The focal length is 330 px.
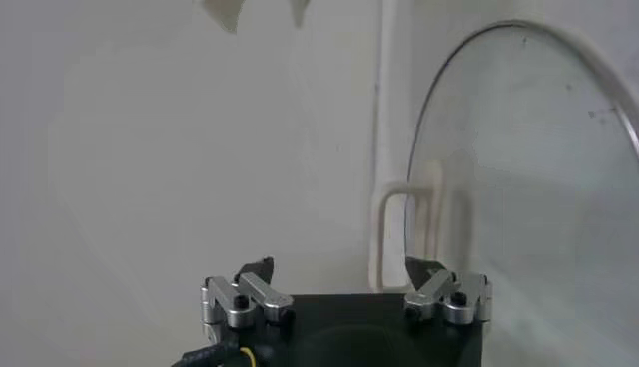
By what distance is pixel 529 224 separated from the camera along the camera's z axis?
17.7 centimetres

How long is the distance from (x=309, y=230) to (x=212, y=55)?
0.360 metres

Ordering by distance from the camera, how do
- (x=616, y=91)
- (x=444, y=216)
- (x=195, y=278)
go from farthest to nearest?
(x=195, y=278)
(x=444, y=216)
(x=616, y=91)

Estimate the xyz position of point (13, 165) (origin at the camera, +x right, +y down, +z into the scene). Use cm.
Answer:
(-56.1, -3.9, 58.9)

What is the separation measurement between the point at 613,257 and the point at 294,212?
1.731ft

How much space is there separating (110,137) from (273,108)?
295mm

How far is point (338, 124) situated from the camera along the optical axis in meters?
0.598

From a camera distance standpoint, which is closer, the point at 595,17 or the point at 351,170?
the point at 595,17

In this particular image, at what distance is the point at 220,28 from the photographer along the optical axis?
557 millimetres

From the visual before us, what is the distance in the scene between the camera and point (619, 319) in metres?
0.127

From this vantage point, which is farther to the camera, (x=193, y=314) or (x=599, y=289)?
(x=193, y=314)

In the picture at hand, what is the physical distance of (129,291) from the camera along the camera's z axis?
2.131 feet

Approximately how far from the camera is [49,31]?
1.790 ft

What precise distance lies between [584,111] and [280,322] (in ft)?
0.541

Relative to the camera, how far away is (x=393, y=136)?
47.3 centimetres

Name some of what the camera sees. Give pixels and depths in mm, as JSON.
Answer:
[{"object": "cover", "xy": [519, 180], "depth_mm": 185}]

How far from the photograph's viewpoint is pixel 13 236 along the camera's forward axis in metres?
0.618

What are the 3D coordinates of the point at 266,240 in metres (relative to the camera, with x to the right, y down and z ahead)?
(-0.110, 0.105, 0.637)
